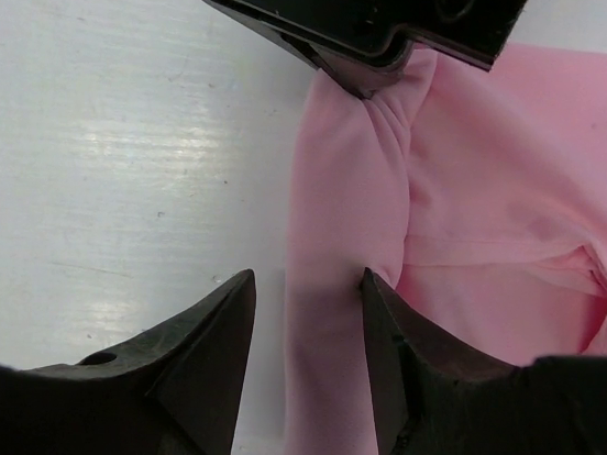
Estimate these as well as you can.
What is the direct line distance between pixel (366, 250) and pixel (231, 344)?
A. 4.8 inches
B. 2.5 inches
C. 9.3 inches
B.
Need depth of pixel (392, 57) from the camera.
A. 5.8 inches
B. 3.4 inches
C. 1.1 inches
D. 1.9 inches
B.
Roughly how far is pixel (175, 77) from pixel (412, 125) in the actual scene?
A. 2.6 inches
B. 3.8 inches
B.
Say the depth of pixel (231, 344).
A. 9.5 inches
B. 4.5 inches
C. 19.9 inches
B.
